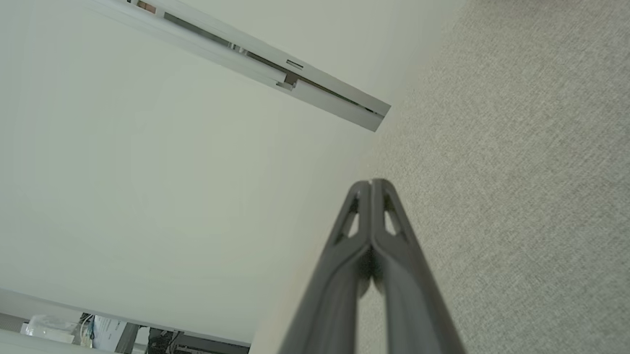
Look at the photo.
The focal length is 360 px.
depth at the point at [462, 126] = 27 centimetres
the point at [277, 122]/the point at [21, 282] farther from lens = The point at [21, 282]
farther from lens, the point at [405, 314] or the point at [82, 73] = The point at [82, 73]
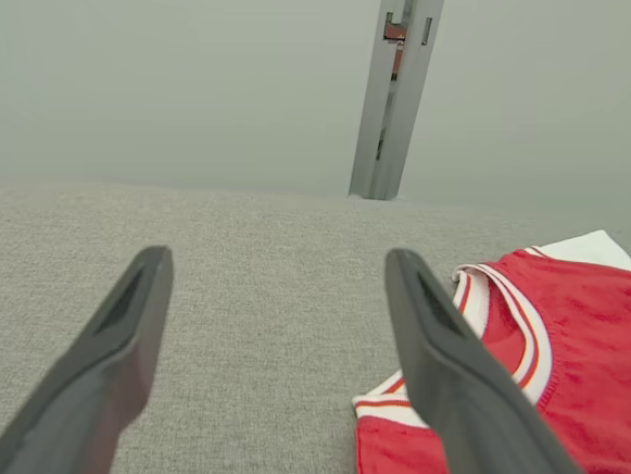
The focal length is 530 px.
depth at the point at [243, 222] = 42 centimetres
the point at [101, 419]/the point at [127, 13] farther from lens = The point at [127, 13]
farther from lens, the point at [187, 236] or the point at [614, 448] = The point at [187, 236]
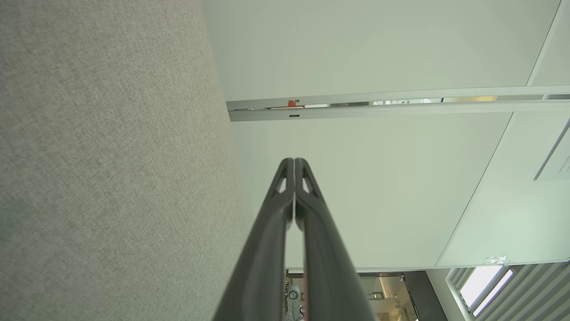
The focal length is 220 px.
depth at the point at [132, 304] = 18 centimetres
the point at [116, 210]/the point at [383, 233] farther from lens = The point at [383, 233]
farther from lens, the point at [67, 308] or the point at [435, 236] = The point at [435, 236]
